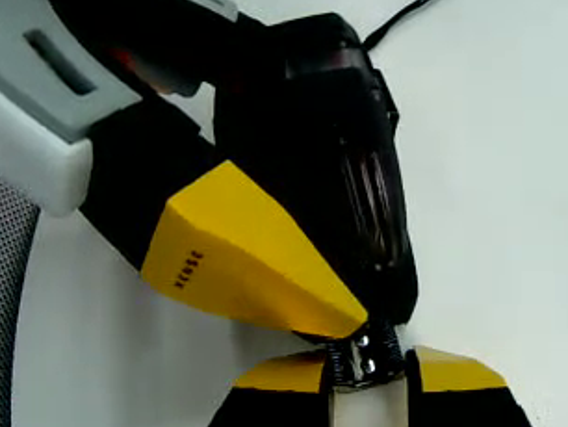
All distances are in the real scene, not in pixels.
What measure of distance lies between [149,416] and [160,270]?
0.091 metres

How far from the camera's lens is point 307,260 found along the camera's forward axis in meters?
0.085

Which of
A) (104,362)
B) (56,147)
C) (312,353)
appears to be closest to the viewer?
(56,147)

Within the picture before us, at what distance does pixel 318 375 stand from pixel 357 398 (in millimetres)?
40

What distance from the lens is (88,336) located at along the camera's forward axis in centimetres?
16.2

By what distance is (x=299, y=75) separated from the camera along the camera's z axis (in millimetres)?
87

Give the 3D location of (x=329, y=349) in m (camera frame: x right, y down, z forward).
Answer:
(0.013, 0.044, 0.121)

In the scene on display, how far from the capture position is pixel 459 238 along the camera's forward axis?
142mm

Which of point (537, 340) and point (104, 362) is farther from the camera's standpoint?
point (104, 362)

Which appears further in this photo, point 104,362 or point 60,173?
point 104,362

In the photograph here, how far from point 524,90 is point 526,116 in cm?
2.1

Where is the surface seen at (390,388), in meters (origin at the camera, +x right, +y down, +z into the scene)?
(0.033, 0.060, 0.121)

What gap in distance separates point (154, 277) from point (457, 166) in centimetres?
13.4

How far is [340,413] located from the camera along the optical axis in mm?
121

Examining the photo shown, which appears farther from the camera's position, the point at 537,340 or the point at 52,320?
the point at 52,320

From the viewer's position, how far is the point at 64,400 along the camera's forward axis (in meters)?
0.147

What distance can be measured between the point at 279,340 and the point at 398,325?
4.3cm

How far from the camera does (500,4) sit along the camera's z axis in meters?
0.219

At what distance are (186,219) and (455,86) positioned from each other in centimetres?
17.0

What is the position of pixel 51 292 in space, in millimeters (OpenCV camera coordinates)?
(-126, 45, 181)

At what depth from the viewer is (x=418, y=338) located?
0.417ft

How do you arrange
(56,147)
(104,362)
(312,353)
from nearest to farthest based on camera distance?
(56,147)
(312,353)
(104,362)

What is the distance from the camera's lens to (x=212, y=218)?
3.02 inches
